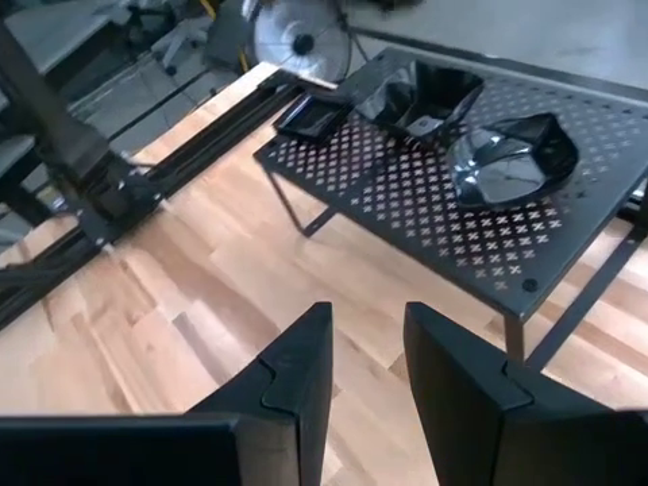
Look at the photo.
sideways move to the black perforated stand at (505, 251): right 11.0cm
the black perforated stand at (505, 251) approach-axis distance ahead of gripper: 18.9cm
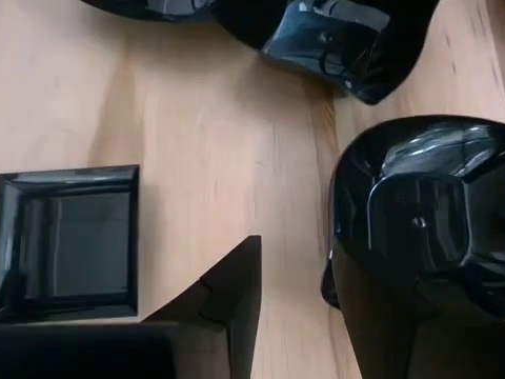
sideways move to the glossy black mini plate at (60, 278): left 9.9cm
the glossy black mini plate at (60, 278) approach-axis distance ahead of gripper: 2.5cm
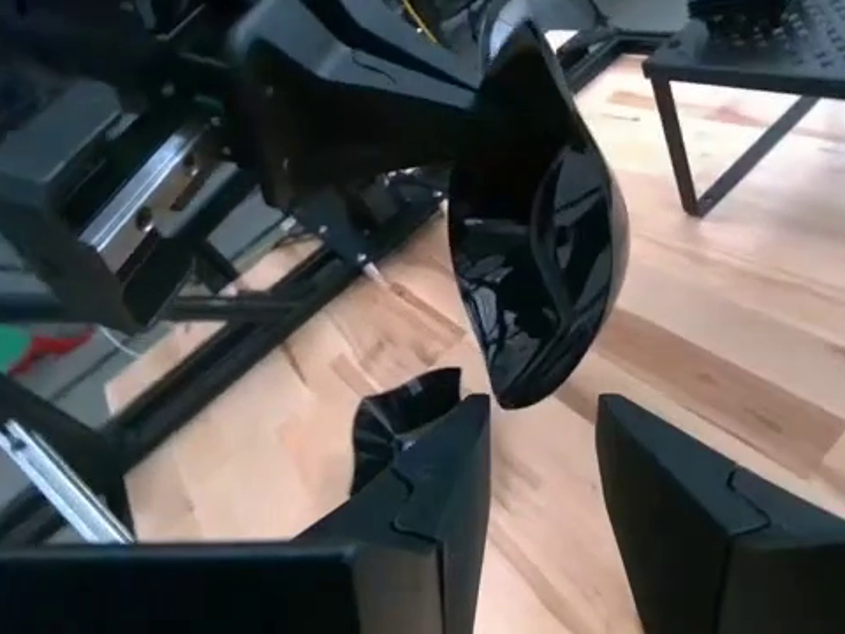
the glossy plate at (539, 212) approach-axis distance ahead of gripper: 7.2cm
